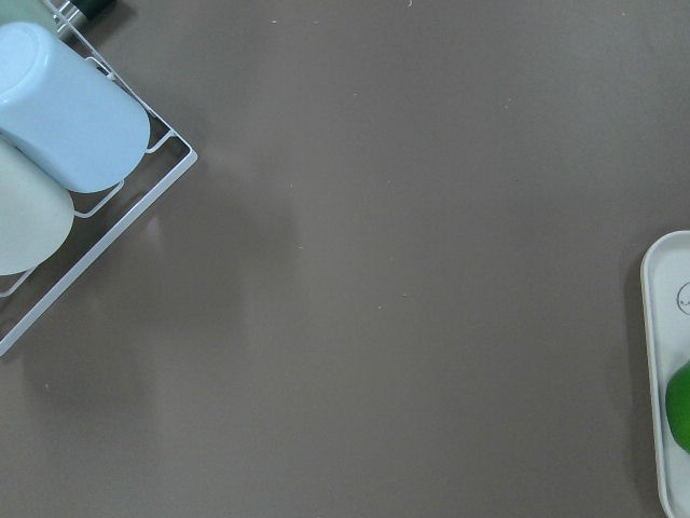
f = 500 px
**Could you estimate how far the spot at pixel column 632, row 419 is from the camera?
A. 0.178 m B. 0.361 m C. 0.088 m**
B

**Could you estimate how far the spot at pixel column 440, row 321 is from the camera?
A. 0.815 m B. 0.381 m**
B

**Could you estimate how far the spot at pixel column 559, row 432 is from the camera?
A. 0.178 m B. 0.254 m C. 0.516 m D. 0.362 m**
D

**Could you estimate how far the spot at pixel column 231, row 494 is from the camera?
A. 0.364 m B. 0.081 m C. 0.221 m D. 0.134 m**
A

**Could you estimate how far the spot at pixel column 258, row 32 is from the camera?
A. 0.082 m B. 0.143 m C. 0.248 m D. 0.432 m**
D

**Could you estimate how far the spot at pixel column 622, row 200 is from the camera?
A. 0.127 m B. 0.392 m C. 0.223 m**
B

